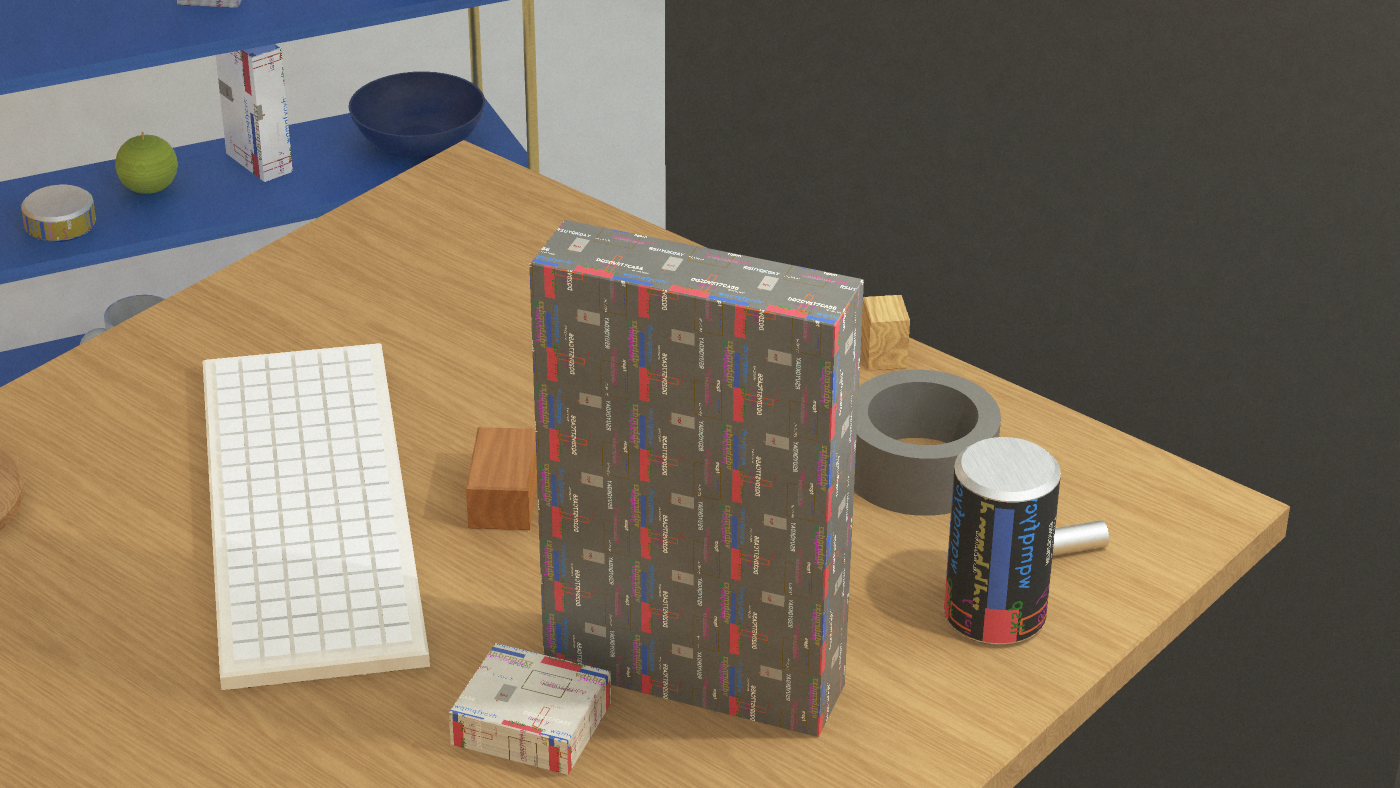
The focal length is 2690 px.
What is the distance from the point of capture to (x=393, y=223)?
2146 millimetres

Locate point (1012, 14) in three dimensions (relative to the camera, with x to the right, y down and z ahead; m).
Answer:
(0.252, -0.306, 2.169)

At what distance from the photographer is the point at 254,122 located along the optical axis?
330.9 centimetres

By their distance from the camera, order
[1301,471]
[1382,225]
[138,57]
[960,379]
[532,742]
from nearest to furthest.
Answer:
[532,742], [960,379], [1382,225], [1301,471], [138,57]

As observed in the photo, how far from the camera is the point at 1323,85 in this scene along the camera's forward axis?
2005 millimetres

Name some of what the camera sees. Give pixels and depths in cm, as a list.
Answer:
- box [530, 708]: 162.7 cm
- keyboard [309, 519]: 180.2 cm

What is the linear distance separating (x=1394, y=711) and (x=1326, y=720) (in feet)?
0.233

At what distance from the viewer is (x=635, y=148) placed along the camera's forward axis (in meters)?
3.958

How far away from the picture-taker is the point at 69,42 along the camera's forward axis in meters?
3.125

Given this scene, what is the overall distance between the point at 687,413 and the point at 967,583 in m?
0.256

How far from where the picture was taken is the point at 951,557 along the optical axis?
5.597 feet

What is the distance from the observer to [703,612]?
1.625 m

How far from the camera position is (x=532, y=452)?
1831mm

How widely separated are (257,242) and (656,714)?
2.190 meters

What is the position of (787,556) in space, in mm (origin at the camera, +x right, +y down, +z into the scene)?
(51, 95, 1577)

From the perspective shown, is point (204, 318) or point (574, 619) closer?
point (574, 619)

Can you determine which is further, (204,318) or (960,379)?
(204,318)

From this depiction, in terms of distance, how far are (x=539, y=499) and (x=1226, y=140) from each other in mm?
732
